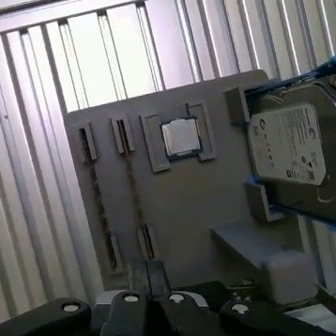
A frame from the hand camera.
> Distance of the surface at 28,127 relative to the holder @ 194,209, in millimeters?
182 millimeters
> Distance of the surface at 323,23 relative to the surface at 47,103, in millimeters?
292 millimeters
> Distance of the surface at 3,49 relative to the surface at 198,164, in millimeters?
222 millimeters
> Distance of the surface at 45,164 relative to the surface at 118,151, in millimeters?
74 millimeters
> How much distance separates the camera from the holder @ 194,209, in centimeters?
37.6 centimeters
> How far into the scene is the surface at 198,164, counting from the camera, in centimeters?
37.3 centimeters
